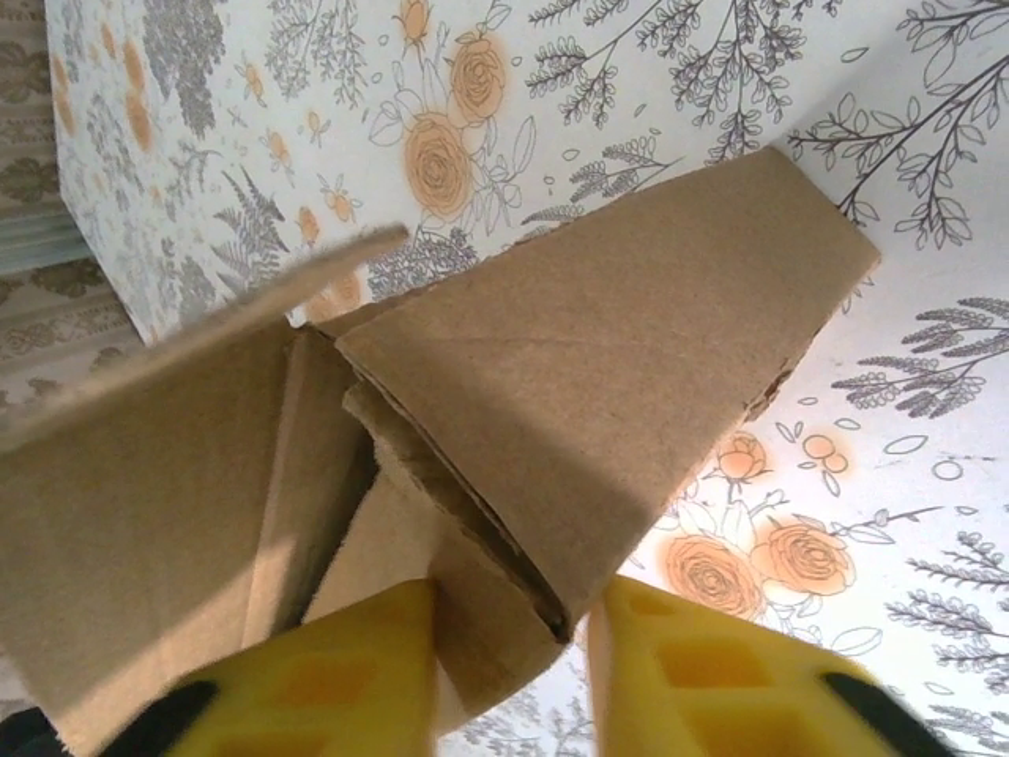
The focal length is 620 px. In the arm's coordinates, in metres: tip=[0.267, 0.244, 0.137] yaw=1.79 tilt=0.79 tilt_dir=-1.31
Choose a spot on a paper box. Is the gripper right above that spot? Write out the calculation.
Paper box: pixel (541, 395)
Going straight down, the gripper lands at: (516, 612)
Offset right in the image: about -0.001 m
Offset up in the image: about 0.035 m
Image right, in the arm's axes = (cos(yaw), sin(yaw)) = (cos(1.79), sin(1.79)) = (-0.217, 0.976)
Image up, in the arm's axes = (-sin(yaw), cos(yaw)) = (-0.976, -0.217)
Move = offset right * image right + offset up * image up = -0.001 * (-0.217, 0.976) + 0.035 * (-0.976, -0.217) = (-0.034, -0.009) m
Goal = tip + move = (0.267, 0.244) + (-0.034, -0.009) = (0.233, 0.235) m
Length of the move = sqrt((-0.034)^2 + (-0.009)^2) = 0.035 m
Lined up (within 0.02 m)? 0.035 >= 0.02, so no
